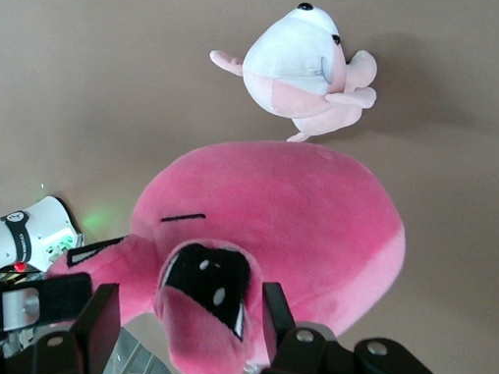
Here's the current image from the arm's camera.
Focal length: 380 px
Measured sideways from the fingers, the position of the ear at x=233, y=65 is 3.3 cm right.
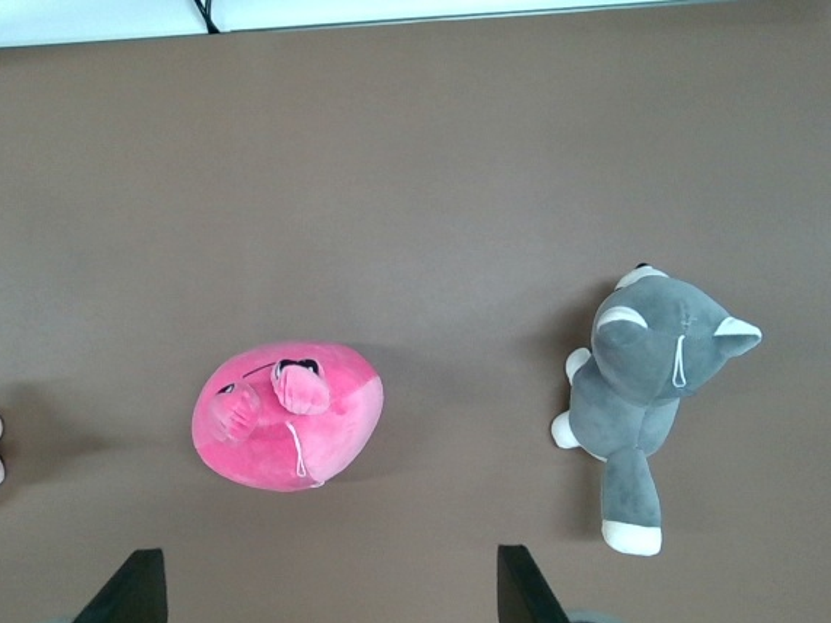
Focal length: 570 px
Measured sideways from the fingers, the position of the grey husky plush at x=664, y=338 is 26.6 cm right.
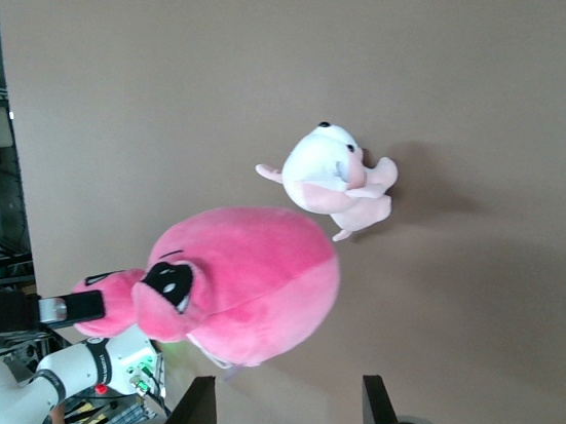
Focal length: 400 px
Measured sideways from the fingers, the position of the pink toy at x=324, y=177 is 2.6 cm right.
